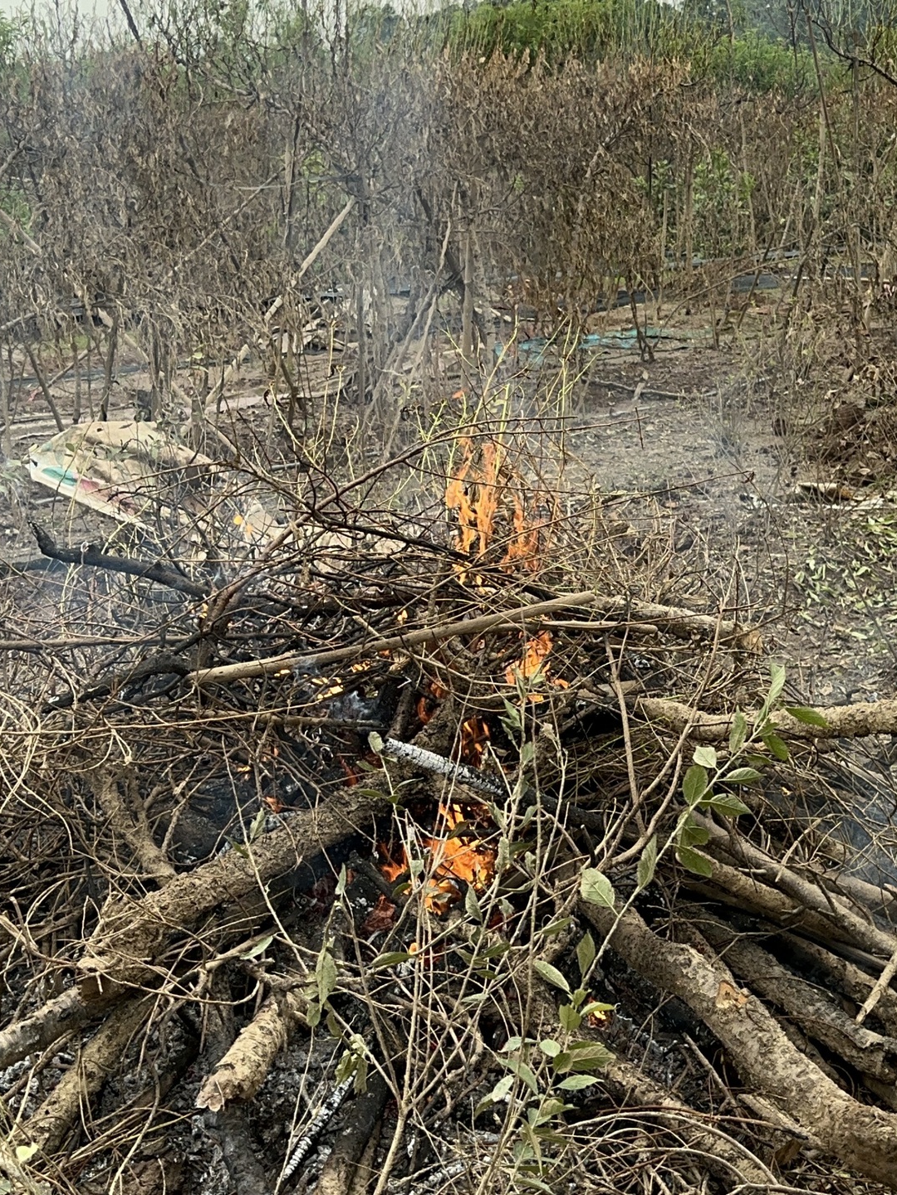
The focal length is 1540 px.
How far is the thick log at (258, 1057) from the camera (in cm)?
256.1
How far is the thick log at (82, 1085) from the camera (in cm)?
273.4
